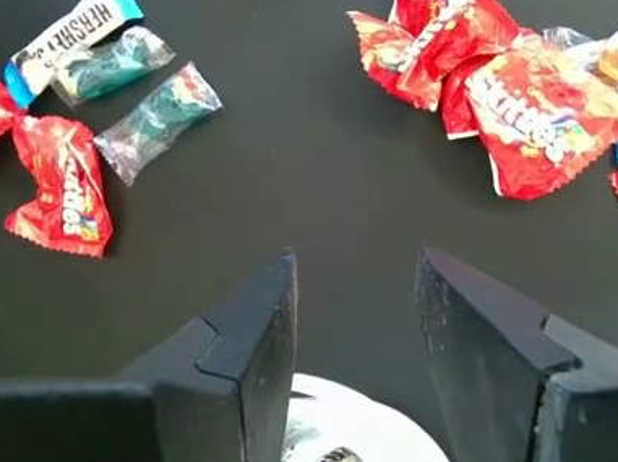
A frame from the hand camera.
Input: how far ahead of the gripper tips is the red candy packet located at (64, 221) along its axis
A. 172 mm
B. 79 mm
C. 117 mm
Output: A
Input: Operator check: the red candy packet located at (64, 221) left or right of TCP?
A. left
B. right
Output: A
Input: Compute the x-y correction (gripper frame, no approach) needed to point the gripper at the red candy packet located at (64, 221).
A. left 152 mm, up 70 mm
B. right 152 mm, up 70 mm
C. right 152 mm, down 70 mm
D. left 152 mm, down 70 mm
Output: D
